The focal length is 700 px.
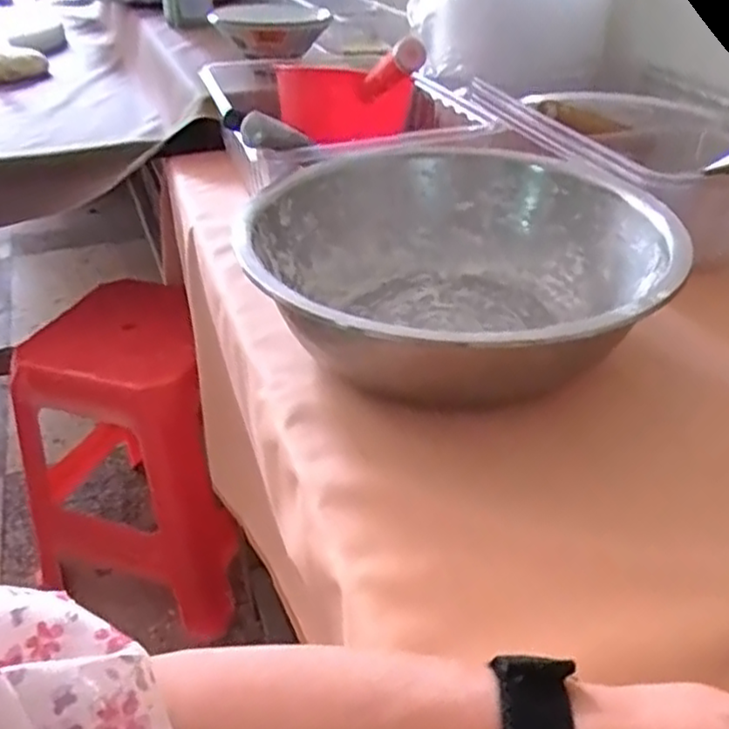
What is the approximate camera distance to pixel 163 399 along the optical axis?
1013mm

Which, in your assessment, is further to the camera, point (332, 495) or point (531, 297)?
point (531, 297)

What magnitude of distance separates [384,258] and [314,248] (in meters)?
0.072

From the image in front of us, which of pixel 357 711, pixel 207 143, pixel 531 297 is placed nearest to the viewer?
pixel 357 711

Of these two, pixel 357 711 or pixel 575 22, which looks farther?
pixel 575 22

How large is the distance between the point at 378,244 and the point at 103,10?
1.837 m

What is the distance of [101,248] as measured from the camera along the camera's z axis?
2236mm

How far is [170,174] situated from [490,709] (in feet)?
3.011

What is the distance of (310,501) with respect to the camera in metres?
0.447

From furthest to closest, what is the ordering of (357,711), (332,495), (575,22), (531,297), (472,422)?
1. (575,22)
2. (531,297)
3. (472,422)
4. (332,495)
5. (357,711)

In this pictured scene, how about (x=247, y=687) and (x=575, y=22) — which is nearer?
(x=247, y=687)

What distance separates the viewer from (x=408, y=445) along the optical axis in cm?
48.5

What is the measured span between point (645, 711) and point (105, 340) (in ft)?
3.367

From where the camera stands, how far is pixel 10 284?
231.2 cm

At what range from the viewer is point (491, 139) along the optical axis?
730 mm

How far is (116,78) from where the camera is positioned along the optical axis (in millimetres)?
1421

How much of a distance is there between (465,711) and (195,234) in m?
0.681

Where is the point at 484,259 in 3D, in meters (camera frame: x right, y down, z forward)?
(0.120, -0.105, 0.701)

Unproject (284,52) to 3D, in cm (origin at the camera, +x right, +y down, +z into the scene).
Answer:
(-12.2, -47.8, 107.1)

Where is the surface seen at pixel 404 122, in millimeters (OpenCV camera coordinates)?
(51, -311, 897)

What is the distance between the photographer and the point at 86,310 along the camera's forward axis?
1116 millimetres

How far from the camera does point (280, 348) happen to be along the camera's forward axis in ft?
1.951

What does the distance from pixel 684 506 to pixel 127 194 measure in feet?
6.854
